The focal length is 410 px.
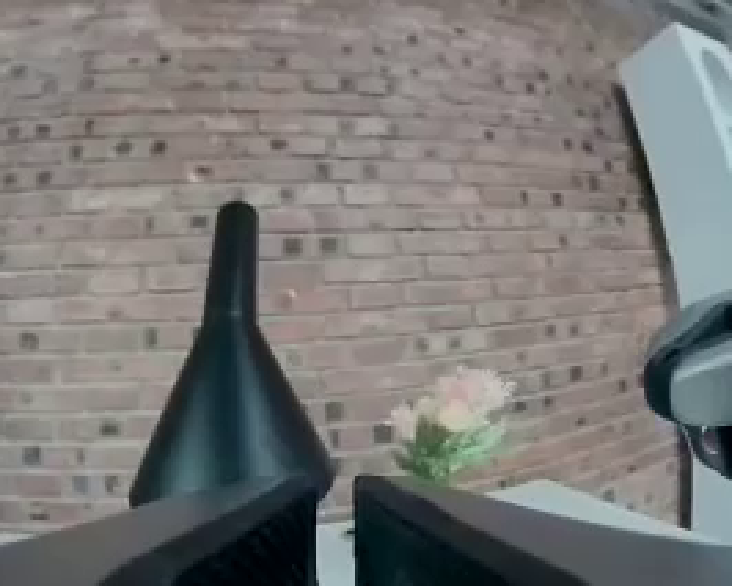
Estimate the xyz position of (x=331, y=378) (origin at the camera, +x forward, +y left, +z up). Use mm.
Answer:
(857, 70, -179)

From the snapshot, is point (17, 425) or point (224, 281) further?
point (17, 425)

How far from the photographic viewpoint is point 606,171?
118.9cm

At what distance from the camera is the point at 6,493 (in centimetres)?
62.6

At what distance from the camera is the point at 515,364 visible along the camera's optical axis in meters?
0.988

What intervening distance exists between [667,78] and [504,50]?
510mm

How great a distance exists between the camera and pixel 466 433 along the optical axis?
49.6cm

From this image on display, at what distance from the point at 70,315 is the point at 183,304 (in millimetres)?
236

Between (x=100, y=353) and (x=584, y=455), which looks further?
(x=584, y=455)

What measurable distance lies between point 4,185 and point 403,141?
93.7 cm

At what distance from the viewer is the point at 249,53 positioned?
905mm

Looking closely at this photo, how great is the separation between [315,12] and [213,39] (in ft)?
0.955

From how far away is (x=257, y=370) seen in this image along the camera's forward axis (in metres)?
0.291

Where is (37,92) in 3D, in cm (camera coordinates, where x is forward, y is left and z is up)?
(74.0, 76.3, 47.0)

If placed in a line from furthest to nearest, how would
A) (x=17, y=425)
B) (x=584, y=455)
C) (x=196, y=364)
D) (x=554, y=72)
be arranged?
(x=554, y=72) > (x=584, y=455) > (x=17, y=425) > (x=196, y=364)

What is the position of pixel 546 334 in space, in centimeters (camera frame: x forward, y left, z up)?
(102.7, -46.0, -10.7)

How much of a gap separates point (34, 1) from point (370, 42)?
926mm

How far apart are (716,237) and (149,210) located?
4.711ft

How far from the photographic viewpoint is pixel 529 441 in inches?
38.28

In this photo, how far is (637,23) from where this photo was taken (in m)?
1.438

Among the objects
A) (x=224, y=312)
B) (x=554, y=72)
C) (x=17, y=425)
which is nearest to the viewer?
(x=224, y=312)

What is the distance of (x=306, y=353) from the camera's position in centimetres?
84.9

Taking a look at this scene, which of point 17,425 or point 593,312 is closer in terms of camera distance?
point 17,425
